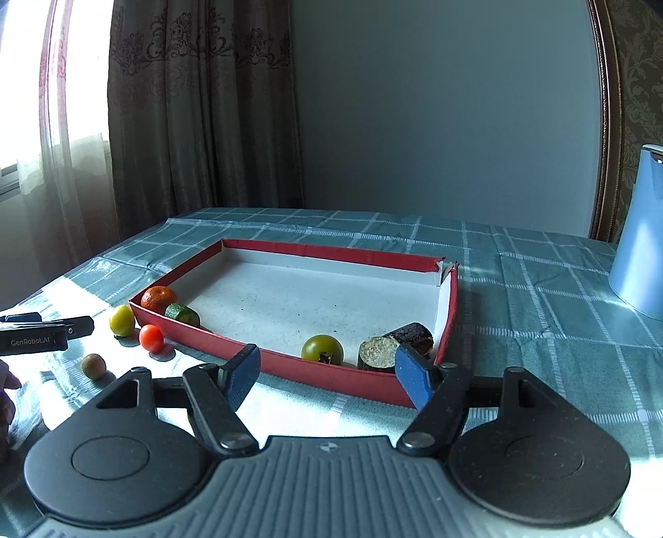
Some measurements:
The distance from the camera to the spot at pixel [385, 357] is 21cm.
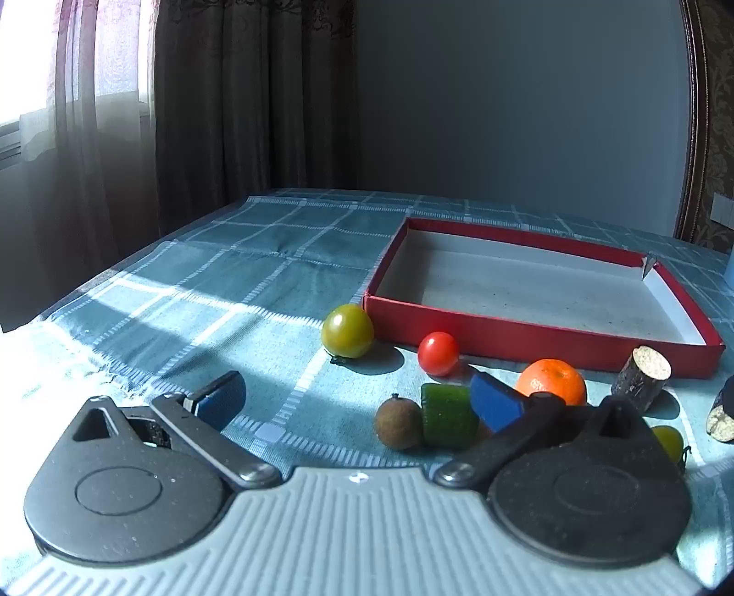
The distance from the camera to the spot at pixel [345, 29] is 104cm.
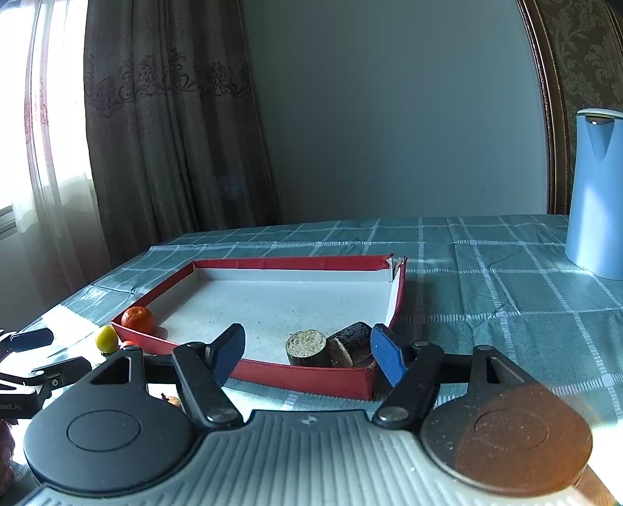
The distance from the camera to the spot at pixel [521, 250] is 34cm.
